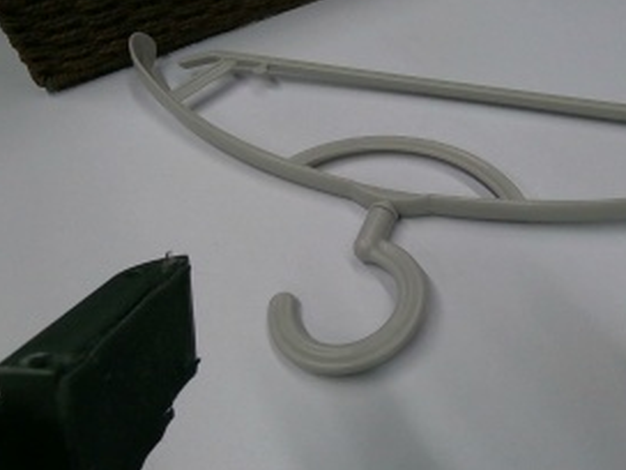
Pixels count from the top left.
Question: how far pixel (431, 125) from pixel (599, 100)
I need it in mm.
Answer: 98mm.

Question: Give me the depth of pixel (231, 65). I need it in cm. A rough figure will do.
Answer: 35cm.

